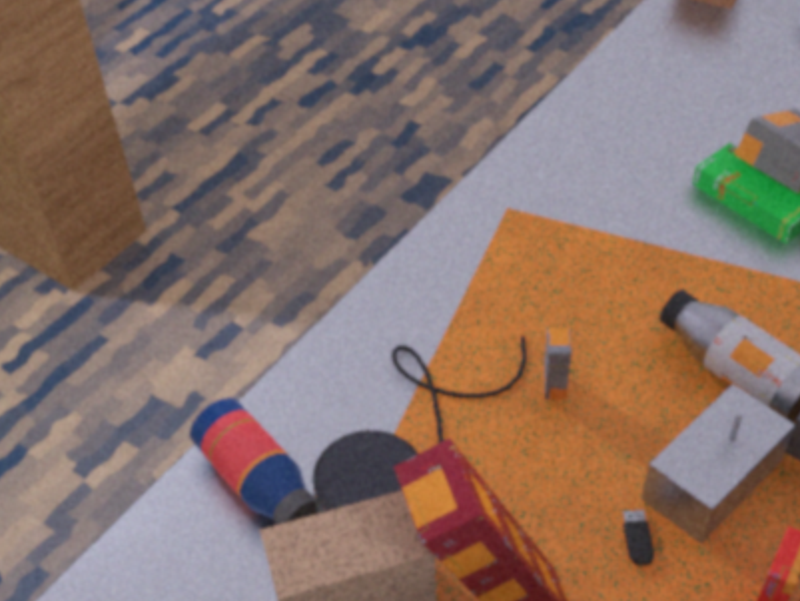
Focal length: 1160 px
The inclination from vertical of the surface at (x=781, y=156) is 21 degrees.
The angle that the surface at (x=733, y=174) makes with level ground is 1 degree.
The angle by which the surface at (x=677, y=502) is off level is 90 degrees.
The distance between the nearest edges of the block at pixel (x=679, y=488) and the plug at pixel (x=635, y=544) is 0.4 inches.
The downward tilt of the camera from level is 48 degrees.
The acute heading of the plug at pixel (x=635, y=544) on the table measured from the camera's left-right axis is 88 degrees.
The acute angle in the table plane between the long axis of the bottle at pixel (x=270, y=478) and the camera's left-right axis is 51 degrees.
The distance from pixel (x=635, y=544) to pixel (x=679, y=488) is 1.9 inches.
